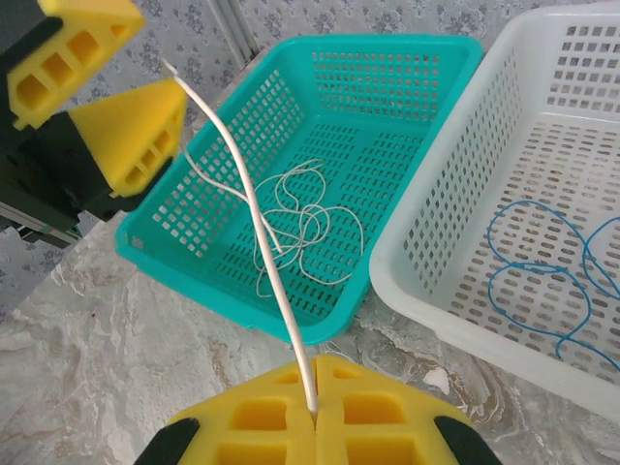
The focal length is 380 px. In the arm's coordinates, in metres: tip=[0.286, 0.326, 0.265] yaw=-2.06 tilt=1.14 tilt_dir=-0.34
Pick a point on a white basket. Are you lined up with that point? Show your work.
White basket: pixel (455, 184)
Where the gripper would land if it went straight down: below the picture
Error right in the picture ≈ 0.078 m
Error up in the picture ≈ 0.206 m
Picture right, in the arm's axes = (cos(yaw), sin(yaw)) = (cos(-2.06), sin(-2.06)) = (-0.470, -0.883)
Picture up, in the arm's axes = (-sin(yaw), cos(yaw)) = (0.883, -0.470)
Move = error right × picture right + error up × picture up = 0.078 × (-0.470, -0.883) + 0.206 × (0.883, -0.470) = (0.145, -0.166) m
Target = tip + move = (0.286, 0.326) + (0.145, -0.166) = (0.431, 0.160) m
Distance to move = √(0.145² + (-0.166)²) = 0.220 m
Lined up (within 0.02 m)? 0.220 ≥ 0.02, so no
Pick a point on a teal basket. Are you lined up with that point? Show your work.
Teal basket: pixel (387, 44)
Where the gripper would land if it went straight down: below the picture
Error right in the picture ≈ 0.053 m
Error up in the picture ≈ 0.399 m
Picture right, in the arm's axes = (cos(yaw), sin(yaw)) = (cos(-2.06), sin(-2.06)) = (-0.470, -0.883)
Picture up, in the arm's axes = (-sin(yaw), cos(yaw)) = (0.883, -0.470)
Move = error right × picture right + error up × picture up = 0.053 × (-0.470, -0.883) + 0.399 × (0.883, -0.470) = (0.327, -0.234) m
Target = tip + move = (0.286, 0.326) + (0.327, -0.234) = (0.613, 0.092) m
Distance to move = √(0.327² + (-0.234)²) = 0.402 m
Lined up (within 0.02 m)? 0.402 ≥ 0.02, so no
